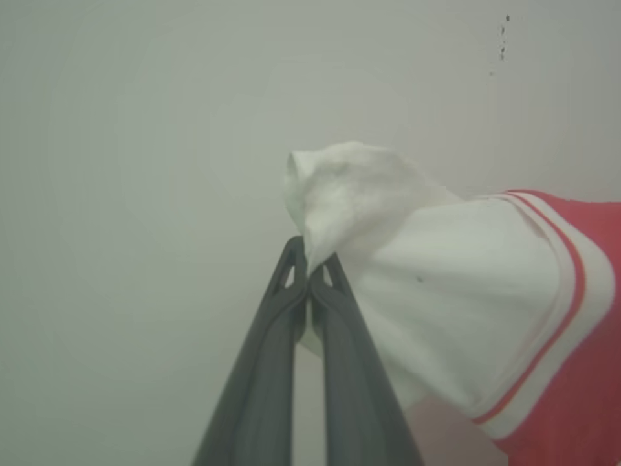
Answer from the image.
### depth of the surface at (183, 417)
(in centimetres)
36.5 centimetres.

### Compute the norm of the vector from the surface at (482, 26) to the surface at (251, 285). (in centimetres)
36.2 centimetres.

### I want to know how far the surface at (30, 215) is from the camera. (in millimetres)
290 millimetres.

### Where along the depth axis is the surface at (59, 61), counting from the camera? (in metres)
0.274 metres.

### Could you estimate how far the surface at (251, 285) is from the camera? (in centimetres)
30.0 centimetres.

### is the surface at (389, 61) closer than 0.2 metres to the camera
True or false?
False.

